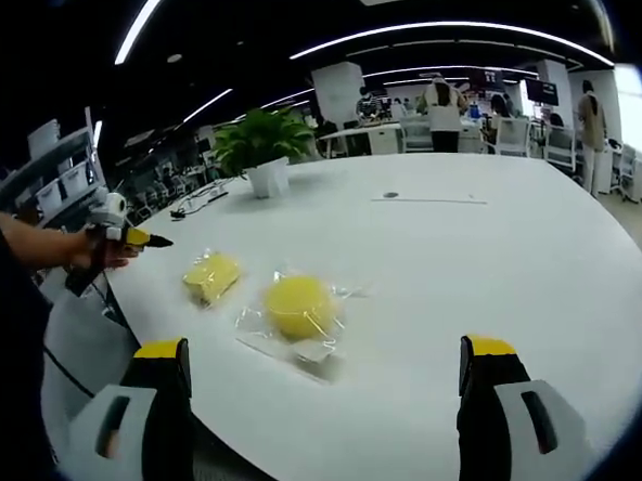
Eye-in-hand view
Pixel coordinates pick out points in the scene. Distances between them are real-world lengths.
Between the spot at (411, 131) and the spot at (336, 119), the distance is 2721 millimeters.
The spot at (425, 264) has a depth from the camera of 309 millimeters.
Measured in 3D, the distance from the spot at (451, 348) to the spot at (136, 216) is 5991 millimeters.
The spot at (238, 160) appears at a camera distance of 728 millimeters.
